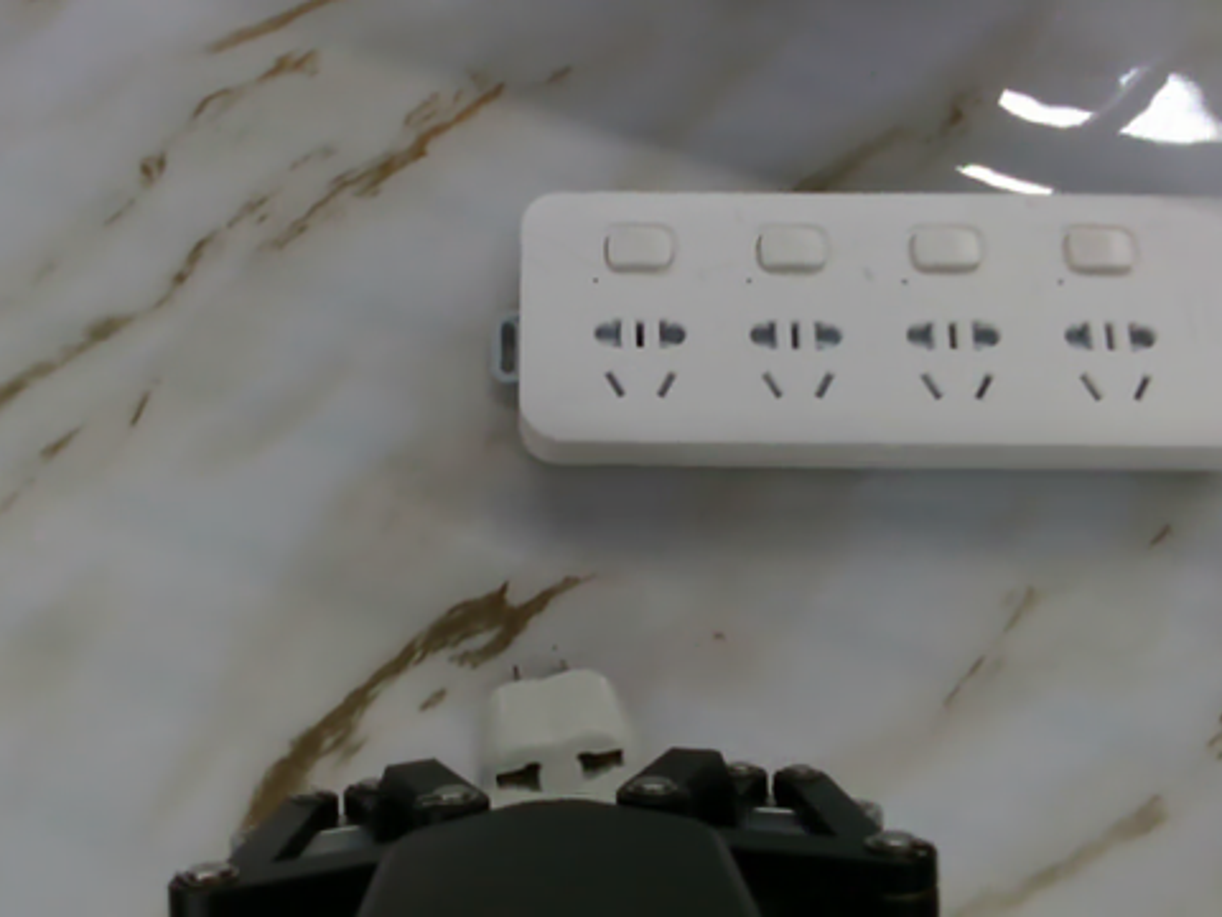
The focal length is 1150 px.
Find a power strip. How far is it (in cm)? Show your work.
Location: (767, 329)
Edges: (907, 466), (908, 196)
Apparent size = sqrt((908 - 907)**2 + (466 - 196)**2) = 270 px
Real size ~ 7.6 cm
Distance from the camera = focal length * real size / apparent size = 1150 * 7.6 / 270 = 32.4 cm
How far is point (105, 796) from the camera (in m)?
0.30
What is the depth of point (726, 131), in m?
0.36
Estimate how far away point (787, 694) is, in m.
0.31
